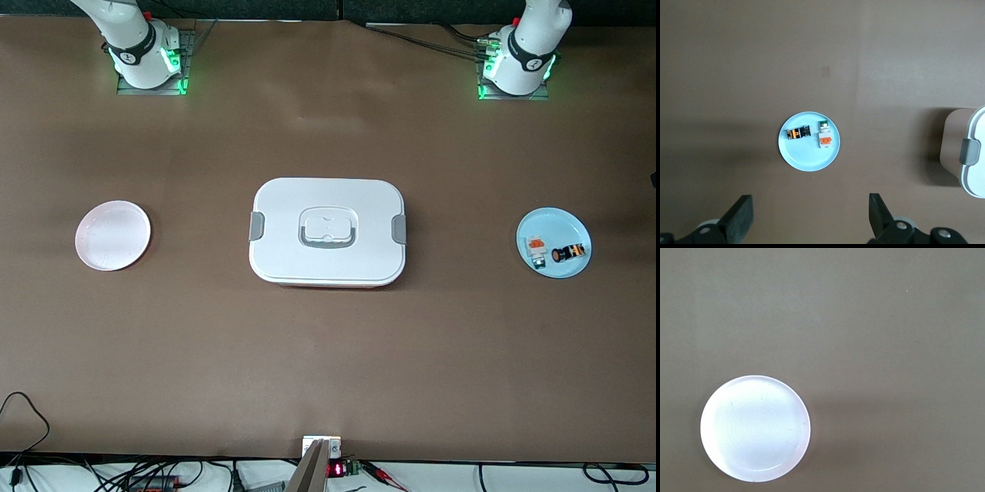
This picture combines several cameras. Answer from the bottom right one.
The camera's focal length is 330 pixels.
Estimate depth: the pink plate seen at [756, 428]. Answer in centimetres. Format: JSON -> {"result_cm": 56.9}
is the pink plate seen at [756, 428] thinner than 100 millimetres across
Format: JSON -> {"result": false}
